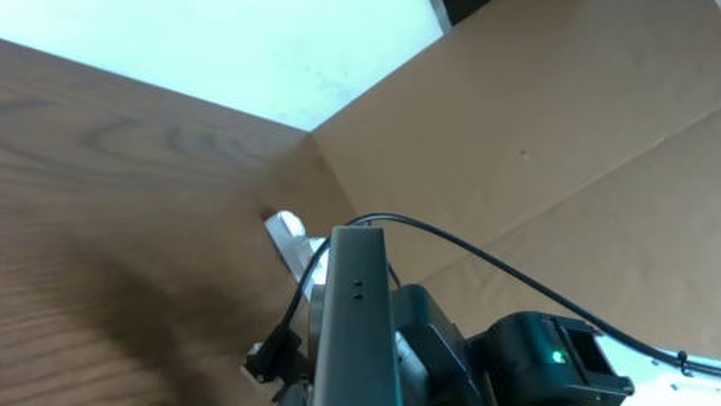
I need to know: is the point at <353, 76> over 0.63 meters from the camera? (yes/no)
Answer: Yes
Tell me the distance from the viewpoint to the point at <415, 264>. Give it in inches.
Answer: ~42.5 inches
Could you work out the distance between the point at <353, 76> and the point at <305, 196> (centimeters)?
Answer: ~28.2 centimeters
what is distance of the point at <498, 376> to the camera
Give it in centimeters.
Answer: ~30.8 centimeters
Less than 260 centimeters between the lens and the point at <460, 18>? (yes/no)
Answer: Yes
